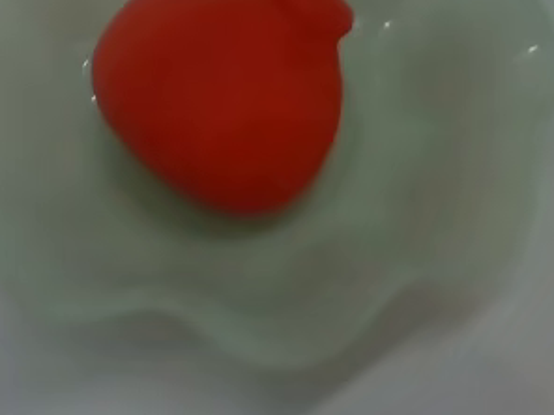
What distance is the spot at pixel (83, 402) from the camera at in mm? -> It's roughly 366 millimetres from the lens.
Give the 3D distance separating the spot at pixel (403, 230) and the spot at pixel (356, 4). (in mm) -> Around 99 millimetres.
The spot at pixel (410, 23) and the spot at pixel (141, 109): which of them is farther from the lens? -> The spot at pixel (410, 23), by depth.
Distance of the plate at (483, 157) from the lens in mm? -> Maybe 410 millimetres.
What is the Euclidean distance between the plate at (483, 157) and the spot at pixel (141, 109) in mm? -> Just about 128 millimetres.
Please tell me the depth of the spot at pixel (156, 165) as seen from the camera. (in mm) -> Roughly 372 millimetres.
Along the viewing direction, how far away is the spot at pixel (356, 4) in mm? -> It's about 440 millimetres away.
